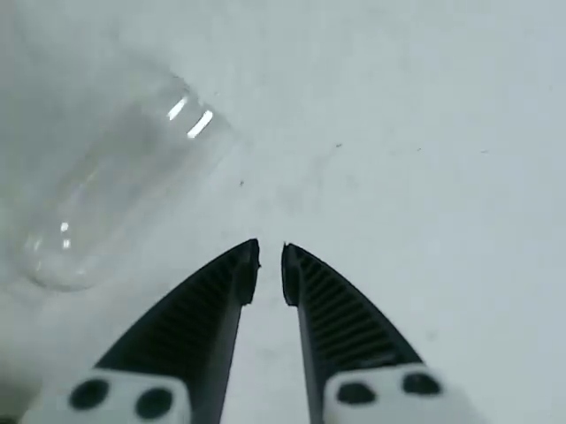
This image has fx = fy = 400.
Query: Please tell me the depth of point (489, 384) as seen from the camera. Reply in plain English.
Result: From where the picture was taken, point (489, 384) is about 209 millimetres away.
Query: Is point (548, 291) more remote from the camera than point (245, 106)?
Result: Yes
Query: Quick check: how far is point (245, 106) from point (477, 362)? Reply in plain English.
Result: The distance of point (245, 106) from point (477, 362) is about 173 millimetres.
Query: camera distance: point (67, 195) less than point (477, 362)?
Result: Yes
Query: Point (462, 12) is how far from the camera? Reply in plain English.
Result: The estimated depth of point (462, 12) from the camera is 185 millimetres.
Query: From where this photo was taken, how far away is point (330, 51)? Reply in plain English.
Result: Relative to the camera, point (330, 51) sits at a depth of 181 millimetres.
